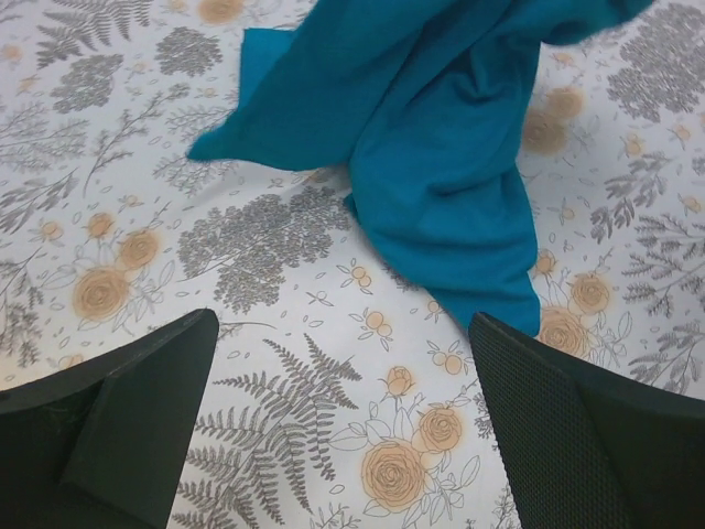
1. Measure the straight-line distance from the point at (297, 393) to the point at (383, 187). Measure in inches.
~5.8 in
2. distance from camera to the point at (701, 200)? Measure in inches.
~13.2 in
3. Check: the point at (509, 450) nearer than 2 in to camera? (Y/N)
N
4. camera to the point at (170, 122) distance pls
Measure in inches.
~14.2 in
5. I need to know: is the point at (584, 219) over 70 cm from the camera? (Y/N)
N
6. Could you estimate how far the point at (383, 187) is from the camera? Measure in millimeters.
~290 mm
